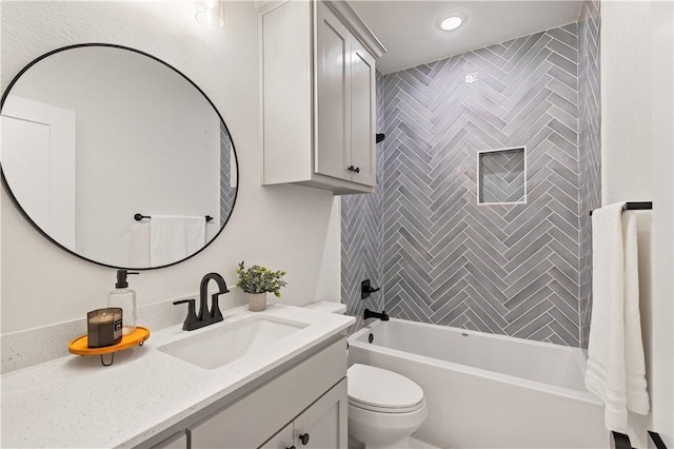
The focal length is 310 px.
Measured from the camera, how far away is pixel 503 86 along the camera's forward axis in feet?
8.21

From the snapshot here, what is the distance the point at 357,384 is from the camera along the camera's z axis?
5.64 feet

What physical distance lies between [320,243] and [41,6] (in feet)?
5.12

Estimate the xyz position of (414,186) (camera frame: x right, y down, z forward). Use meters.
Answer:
(0.73, -0.36, 2.89)

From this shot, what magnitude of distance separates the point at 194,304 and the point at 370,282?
5.94 feet

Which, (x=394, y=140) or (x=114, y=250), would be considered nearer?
(x=114, y=250)

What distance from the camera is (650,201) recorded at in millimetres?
1116

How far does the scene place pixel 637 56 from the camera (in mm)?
1151

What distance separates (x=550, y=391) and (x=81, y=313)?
214 cm

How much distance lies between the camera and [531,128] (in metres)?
2.41

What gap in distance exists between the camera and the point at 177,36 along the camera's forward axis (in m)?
1.25

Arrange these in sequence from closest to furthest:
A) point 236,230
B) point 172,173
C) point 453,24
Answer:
point 172,173
point 236,230
point 453,24

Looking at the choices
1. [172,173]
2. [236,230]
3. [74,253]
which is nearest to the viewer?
[74,253]

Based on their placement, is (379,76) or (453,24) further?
(379,76)

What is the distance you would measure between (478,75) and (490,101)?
256mm

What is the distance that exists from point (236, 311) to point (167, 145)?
773mm

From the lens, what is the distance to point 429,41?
249cm

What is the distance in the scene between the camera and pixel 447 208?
8.99 ft

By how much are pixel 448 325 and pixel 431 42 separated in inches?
94.1

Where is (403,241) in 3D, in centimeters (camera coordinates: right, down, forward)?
(64, 17, 295)

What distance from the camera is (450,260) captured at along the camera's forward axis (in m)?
2.72

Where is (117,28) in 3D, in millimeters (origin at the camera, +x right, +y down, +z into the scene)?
(-771, -686, 1078)

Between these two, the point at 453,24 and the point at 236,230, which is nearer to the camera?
the point at 236,230
